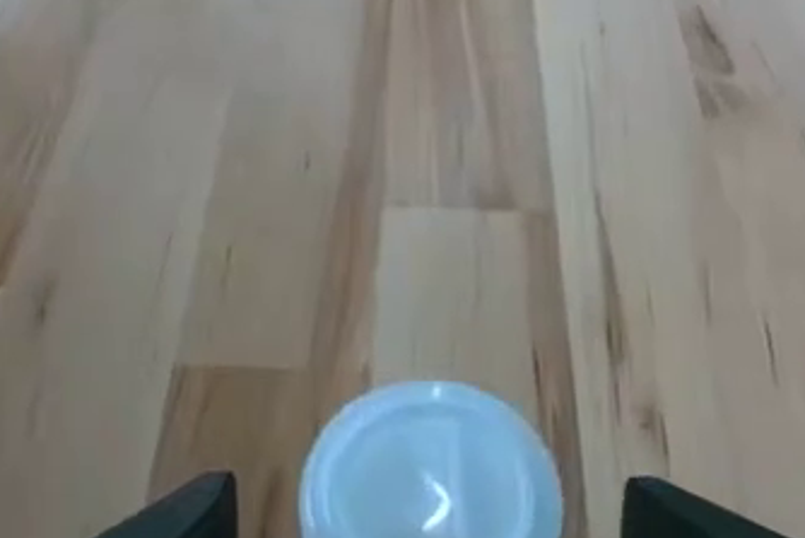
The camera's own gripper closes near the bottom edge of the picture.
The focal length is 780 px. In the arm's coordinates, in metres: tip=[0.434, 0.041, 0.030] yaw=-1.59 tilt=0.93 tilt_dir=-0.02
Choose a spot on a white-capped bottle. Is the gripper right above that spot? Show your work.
White-capped bottle: pixel (430, 536)
Where the gripper would land: (445, 514)
Offset right in the image: about -0.004 m
Offset up in the image: about -0.011 m
Image right, in the arm's axes = (cos(yaw), sin(yaw)) = (cos(-1.59), sin(-1.59)) = (-0.019, -1.000)
Image up, in the arm's axes = (-sin(yaw), cos(yaw)) = (1.000, -0.019)
Move = offset right * image right + offset up * image up = -0.004 * (-0.019, -1.000) + (-0.011) * (1.000, -0.019) = (-0.011, 0.004) m
Target = tip + move = (0.434, 0.041) + (-0.011, 0.004) = (0.423, 0.045) m
Length of the move = sqrt((-0.011)^2 + 0.004^2) = 0.012 m
Lined up (within 0.02 m)? 0.012 < 0.02, so yes
